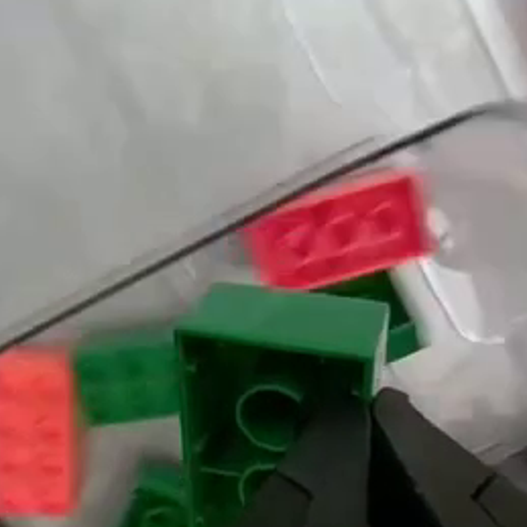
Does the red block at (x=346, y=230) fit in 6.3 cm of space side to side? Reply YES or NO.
YES
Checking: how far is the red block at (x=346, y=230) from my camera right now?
approx. 25 cm
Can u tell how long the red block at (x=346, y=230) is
approx. 7 cm
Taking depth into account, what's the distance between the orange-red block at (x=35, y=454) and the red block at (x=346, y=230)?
approx. 15 cm
